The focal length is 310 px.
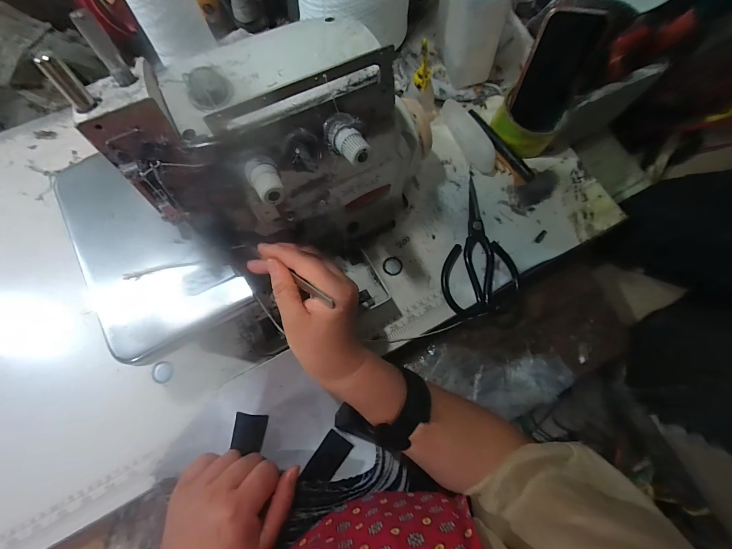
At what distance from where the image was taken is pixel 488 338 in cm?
43.6

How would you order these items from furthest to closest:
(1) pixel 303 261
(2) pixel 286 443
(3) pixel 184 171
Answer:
(2) pixel 286 443 → (1) pixel 303 261 → (3) pixel 184 171

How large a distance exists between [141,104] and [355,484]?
1.184 feet

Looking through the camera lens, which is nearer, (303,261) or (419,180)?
(303,261)

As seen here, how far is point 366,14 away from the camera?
405 millimetres

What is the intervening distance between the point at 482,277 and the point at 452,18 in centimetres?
34.3

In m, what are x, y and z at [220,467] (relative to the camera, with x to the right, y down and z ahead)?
(-0.135, 0.179, 0.292)

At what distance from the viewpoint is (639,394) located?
473 mm

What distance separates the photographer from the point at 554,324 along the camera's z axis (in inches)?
17.49

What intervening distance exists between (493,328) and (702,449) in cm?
34.5

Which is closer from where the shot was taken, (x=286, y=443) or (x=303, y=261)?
(x=303, y=261)

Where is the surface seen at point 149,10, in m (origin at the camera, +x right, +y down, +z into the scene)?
(-0.242, -0.294, 0.350)

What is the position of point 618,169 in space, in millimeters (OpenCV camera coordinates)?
(434, -181, 540)

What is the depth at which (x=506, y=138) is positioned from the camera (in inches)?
17.30

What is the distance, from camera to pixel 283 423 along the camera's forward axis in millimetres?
332

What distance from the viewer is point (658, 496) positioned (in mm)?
547

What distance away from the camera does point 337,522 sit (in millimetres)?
278

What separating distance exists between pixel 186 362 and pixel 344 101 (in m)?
0.34

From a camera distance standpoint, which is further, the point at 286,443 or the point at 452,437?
the point at 286,443

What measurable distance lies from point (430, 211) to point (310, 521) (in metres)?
0.37

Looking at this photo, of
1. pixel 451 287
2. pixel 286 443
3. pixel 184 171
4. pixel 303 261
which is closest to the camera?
pixel 184 171

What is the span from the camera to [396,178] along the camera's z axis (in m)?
0.34

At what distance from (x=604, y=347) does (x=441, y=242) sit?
272 mm
